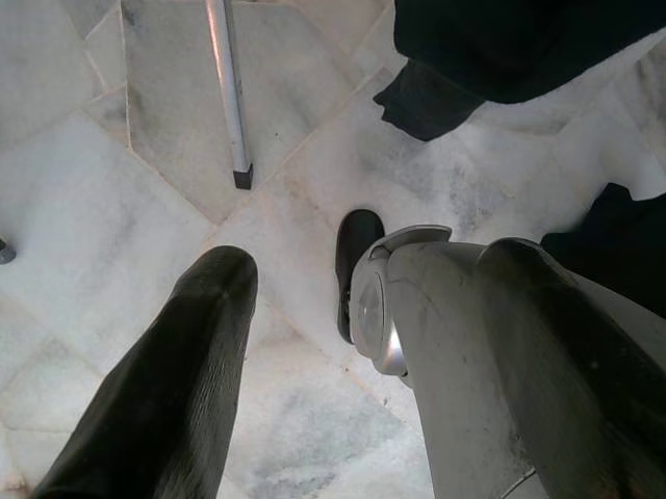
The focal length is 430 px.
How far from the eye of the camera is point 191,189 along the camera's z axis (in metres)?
0.590

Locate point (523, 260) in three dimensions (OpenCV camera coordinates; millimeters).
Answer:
(39, 3, 87)

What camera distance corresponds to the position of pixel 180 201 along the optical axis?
0.591 metres

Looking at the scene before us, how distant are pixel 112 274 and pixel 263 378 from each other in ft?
0.860

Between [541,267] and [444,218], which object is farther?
[444,218]

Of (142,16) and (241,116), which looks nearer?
(241,116)

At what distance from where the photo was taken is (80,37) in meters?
0.567

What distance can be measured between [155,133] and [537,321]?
606 millimetres

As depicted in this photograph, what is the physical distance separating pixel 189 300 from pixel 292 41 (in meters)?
0.586

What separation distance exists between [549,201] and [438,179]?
167 millimetres

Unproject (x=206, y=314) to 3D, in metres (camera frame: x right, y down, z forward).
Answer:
(-0.021, 0.011, 0.070)

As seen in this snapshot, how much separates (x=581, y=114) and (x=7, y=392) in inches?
36.37

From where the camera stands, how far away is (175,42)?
22.46 inches

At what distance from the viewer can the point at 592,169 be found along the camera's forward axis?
61.2 cm

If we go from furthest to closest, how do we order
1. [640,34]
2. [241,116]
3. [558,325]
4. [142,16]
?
[142,16]
[241,116]
[640,34]
[558,325]

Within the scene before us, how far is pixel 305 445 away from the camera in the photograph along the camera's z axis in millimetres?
627

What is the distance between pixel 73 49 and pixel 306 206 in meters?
0.378

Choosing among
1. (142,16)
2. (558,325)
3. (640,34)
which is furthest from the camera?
(142,16)

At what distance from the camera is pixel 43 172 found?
0.582 meters

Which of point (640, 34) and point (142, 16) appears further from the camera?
point (142, 16)

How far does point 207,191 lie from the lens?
1.938 ft

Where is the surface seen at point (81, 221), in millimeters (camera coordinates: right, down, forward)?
(-357, -37, 591)

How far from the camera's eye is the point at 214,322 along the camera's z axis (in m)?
0.070
